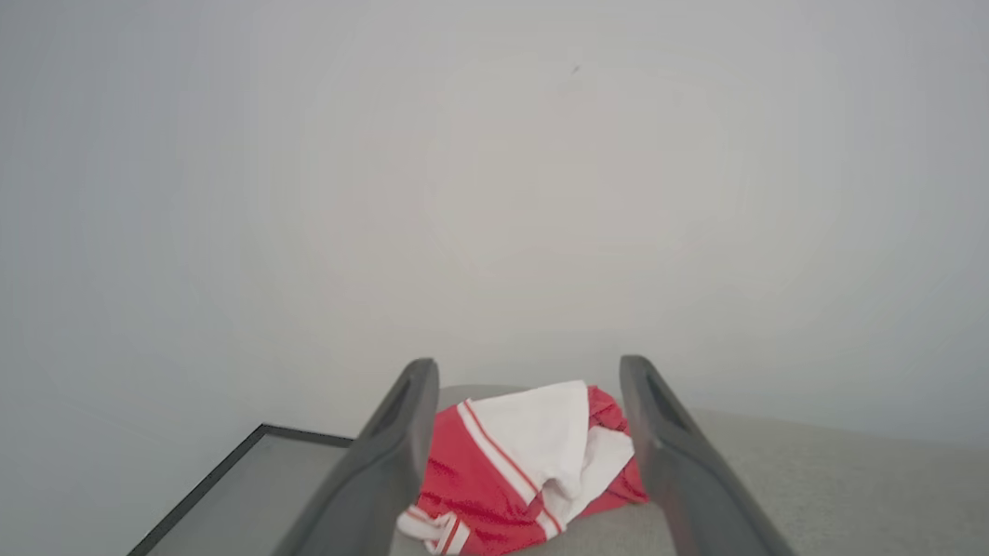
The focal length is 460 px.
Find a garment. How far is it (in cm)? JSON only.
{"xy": [501, 474], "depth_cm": 34.4}
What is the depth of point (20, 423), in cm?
49.0
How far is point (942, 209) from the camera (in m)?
0.505
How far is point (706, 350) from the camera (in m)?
0.649
